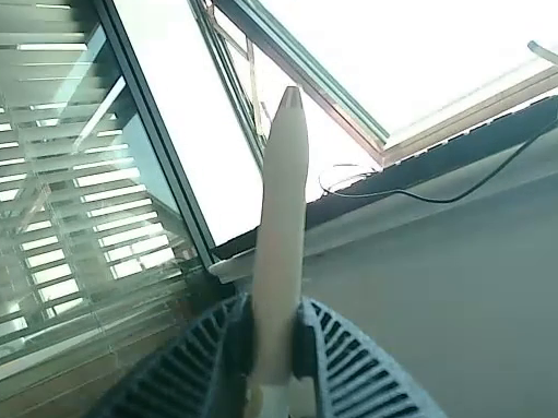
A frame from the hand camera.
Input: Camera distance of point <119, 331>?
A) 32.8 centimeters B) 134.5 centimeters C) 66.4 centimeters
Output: C
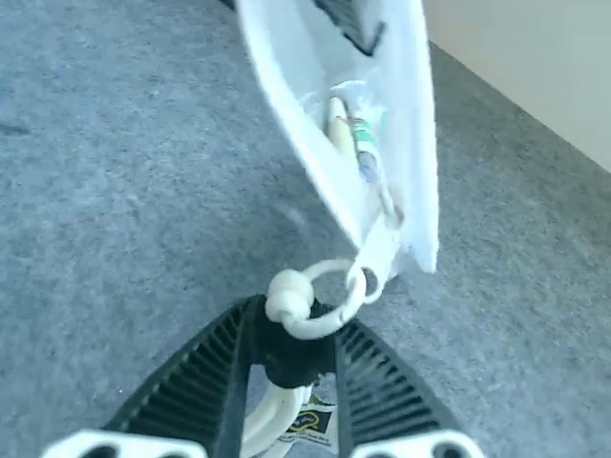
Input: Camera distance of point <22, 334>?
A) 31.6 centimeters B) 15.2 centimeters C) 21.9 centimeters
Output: C
